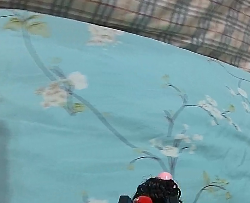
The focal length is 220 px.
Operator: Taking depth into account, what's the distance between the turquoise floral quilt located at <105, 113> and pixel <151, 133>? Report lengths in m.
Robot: around 0.069 m
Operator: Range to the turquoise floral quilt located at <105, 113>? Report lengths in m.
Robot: around 0.299 m
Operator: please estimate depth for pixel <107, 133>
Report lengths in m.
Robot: around 0.282 m
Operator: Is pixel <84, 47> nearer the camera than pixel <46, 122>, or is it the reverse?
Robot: pixel <46, 122>
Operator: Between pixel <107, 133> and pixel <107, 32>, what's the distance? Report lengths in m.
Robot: around 0.200 m
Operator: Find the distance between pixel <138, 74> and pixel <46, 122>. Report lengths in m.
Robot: around 0.167 m
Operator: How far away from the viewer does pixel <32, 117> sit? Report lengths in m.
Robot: around 0.260 m
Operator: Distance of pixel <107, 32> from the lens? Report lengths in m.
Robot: around 0.390 m
